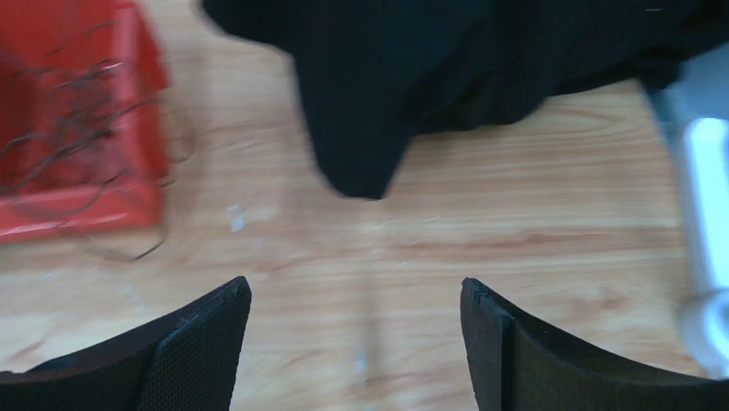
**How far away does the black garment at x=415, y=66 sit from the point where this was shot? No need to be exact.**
The camera sees the black garment at x=415, y=66 at a depth of 161 millimetres.

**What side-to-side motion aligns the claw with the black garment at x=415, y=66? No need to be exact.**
In the left-right direction, the black garment at x=415, y=66 is displaced from the claw by 22 millimetres right.

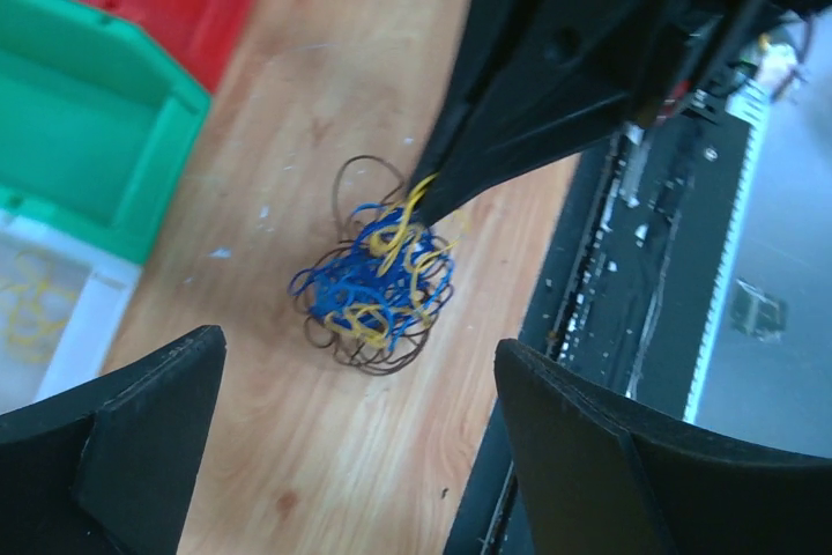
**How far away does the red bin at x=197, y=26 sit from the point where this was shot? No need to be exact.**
The camera sees the red bin at x=197, y=26 at a depth of 320 millimetres.

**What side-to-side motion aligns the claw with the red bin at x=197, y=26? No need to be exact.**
In the left-right direction, the red bin at x=197, y=26 is displaced from the claw by 110 millimetres left.

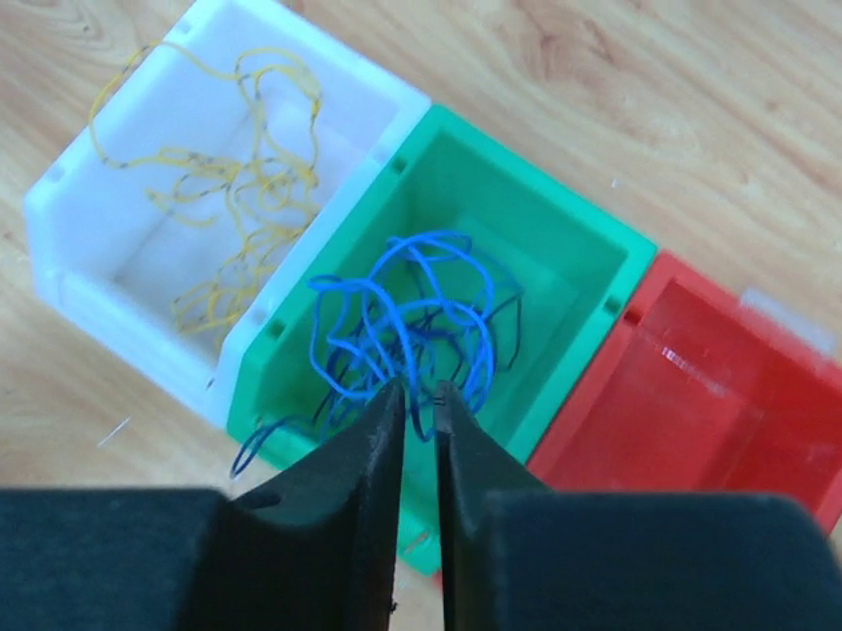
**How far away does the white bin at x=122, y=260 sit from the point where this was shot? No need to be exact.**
The camera sees the white bin at x=122, y=260 at a depth of 314 millimetres.

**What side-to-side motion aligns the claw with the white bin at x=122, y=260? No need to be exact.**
In the left-right direction, the white bin at x=122, y=260 is displaced from the claw by 172 millimetres left.

